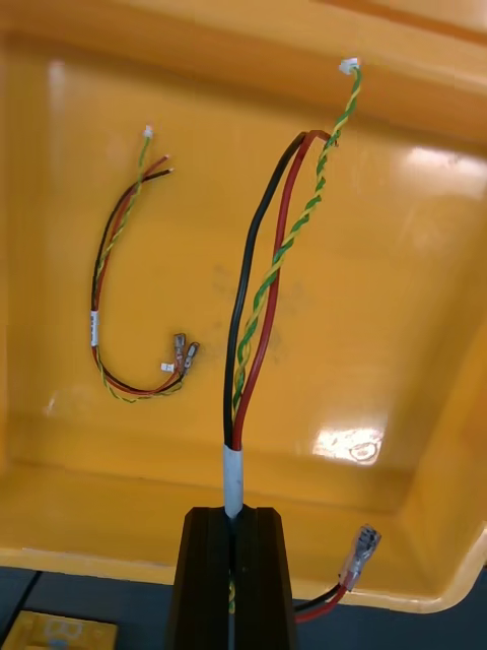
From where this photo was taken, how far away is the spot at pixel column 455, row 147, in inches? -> 8.6
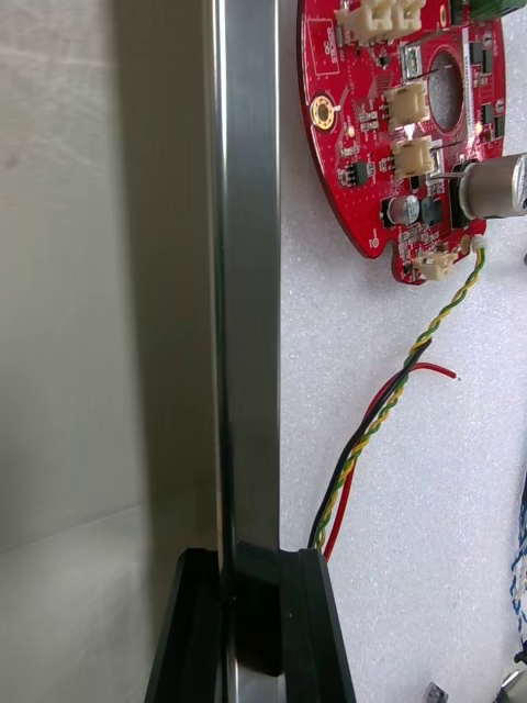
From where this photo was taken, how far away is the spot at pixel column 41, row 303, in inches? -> 3.3
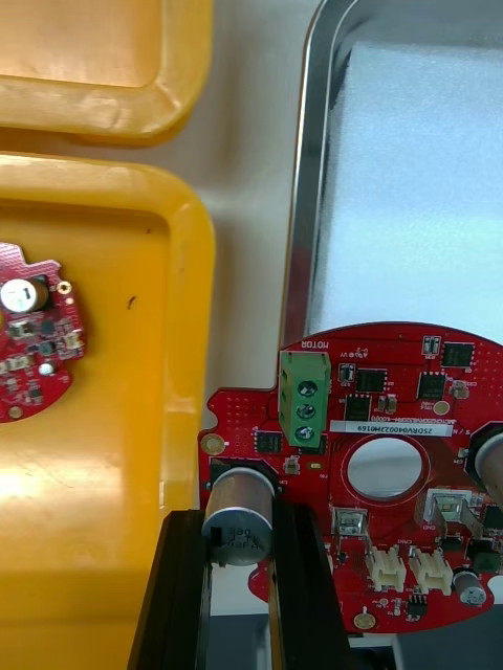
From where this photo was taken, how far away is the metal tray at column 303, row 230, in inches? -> 7.3
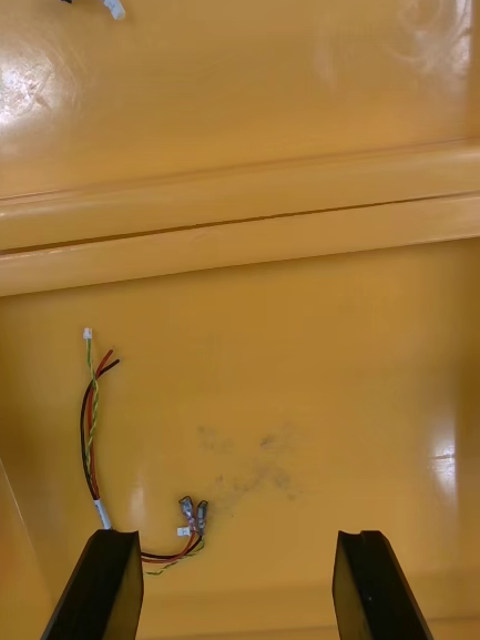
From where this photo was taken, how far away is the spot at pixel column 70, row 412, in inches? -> 9.8
